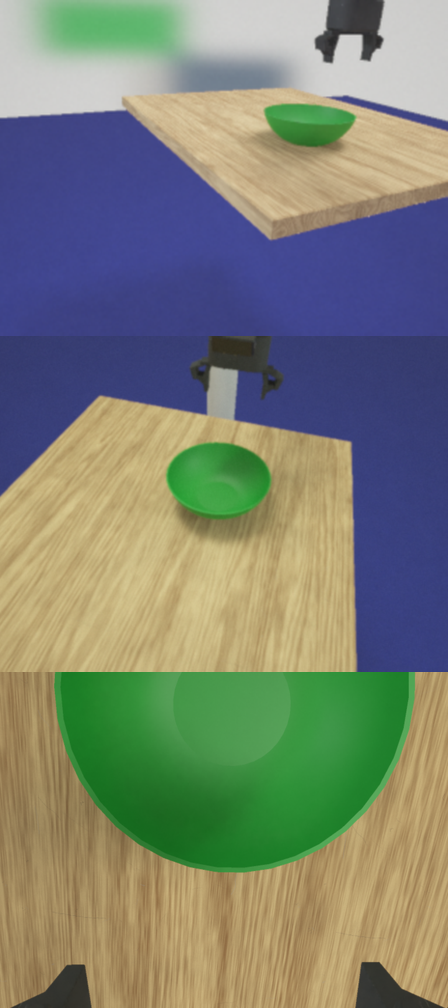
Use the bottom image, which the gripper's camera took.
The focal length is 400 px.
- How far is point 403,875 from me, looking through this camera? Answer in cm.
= 29.2
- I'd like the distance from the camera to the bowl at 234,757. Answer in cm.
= 25.8
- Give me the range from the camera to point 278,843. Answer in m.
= 0.236
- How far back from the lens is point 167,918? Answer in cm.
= 30.0
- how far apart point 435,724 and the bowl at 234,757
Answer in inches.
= 5.1
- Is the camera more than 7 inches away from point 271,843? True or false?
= true
